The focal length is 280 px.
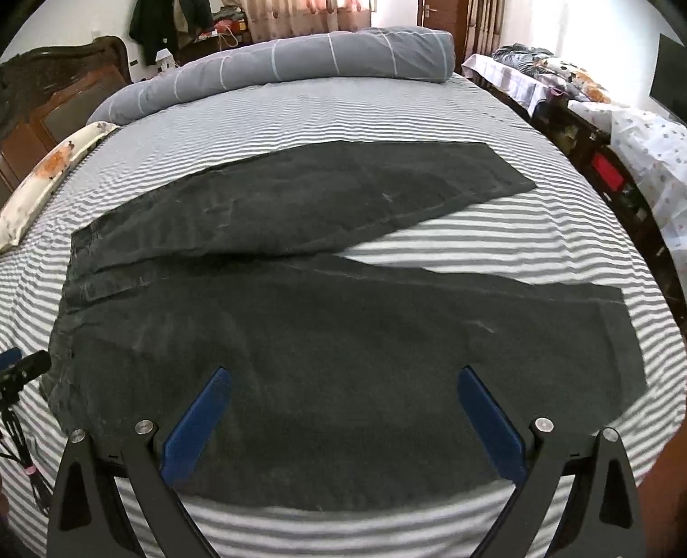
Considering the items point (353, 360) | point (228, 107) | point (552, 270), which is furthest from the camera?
point (228, 107)

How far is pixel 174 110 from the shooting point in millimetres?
640

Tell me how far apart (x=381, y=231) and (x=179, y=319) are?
20.1 centimetres

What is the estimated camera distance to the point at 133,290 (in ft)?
0.717

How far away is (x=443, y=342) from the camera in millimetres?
185

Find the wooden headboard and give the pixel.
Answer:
[54,85]

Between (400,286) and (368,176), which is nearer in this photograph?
(400,286)

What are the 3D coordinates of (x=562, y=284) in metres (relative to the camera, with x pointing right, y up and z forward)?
(0.231, -0.004, 0.225)

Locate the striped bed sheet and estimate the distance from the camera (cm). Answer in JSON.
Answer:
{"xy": [437, 117], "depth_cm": 47.9}

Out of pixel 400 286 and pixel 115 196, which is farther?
pixel 115 196

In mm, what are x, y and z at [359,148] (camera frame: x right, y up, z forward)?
(22, 189, 368)

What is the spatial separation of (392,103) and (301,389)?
0.600 m

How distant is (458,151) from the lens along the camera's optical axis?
37.8cm

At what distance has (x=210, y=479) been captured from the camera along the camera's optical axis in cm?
13.2

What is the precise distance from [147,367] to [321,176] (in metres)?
0.278

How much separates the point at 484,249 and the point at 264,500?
28.5 cm

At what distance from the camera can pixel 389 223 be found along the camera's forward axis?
0.885 ft

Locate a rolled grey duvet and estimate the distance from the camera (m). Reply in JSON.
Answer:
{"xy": [279, 67], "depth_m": 0.701}

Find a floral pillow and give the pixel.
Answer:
(45,175)

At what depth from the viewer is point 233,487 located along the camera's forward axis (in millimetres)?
131

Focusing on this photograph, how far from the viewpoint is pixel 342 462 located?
144 mm
